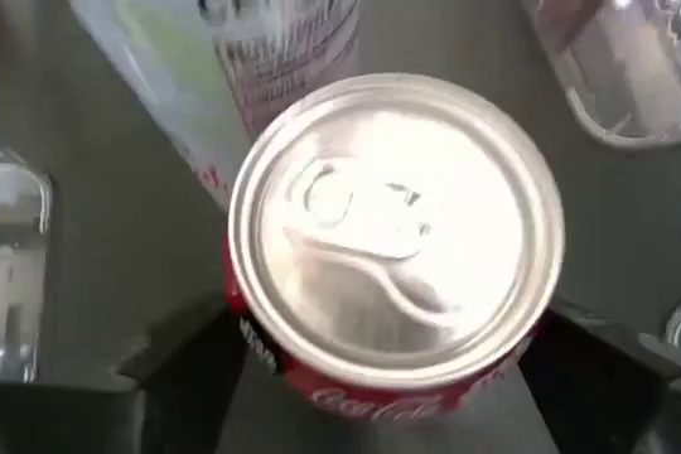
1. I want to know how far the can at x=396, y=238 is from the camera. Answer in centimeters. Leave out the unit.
7
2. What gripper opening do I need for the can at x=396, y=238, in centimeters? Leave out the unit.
6
